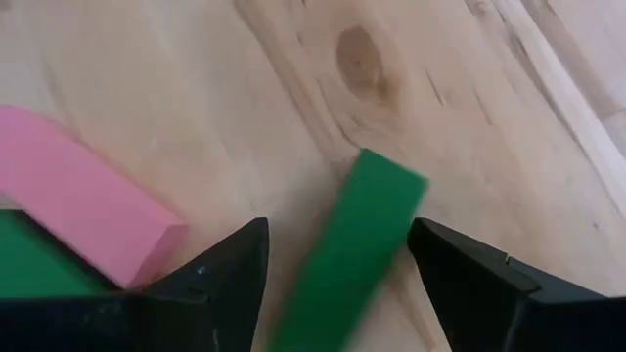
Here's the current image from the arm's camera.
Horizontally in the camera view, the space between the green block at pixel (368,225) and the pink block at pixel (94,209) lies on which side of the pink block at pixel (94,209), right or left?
Right
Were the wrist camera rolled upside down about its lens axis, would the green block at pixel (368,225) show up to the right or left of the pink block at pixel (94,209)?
Left
